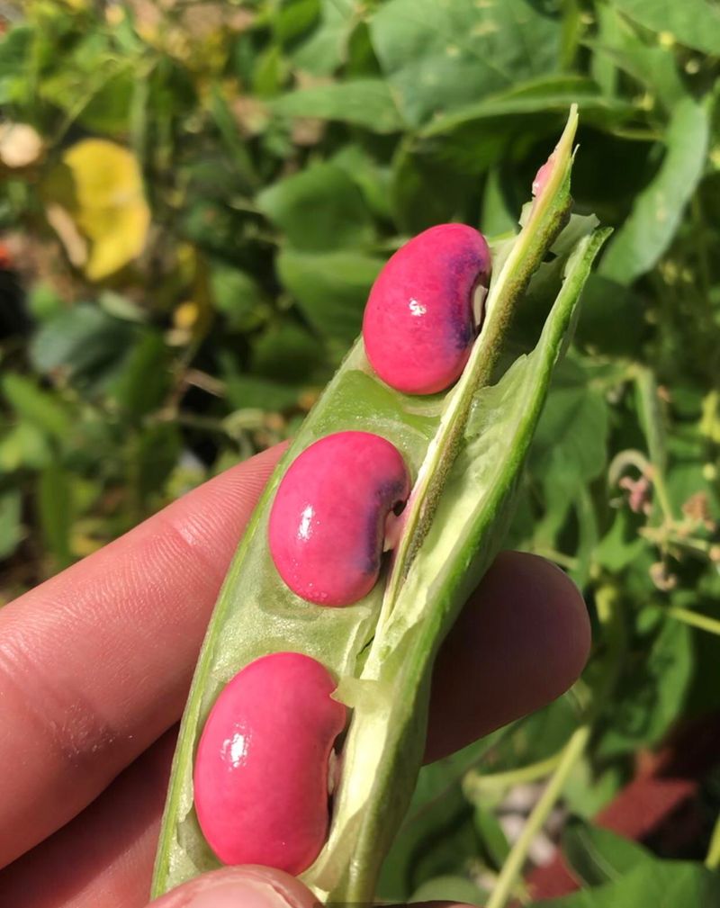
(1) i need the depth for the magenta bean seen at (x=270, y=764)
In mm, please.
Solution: Approximately 122 millimetres.
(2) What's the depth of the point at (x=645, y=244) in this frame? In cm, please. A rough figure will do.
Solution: Approximately 15 centimetres.
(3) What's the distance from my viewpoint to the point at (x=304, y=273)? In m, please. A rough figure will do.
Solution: Approximately 0.18 metres.
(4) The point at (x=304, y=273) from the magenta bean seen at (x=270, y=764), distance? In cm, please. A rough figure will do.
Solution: Approximately 8 centimetres.
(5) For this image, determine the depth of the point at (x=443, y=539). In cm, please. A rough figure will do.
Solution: Approximately 14 centimetres.
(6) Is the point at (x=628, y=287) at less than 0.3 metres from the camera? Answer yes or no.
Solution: Yes.
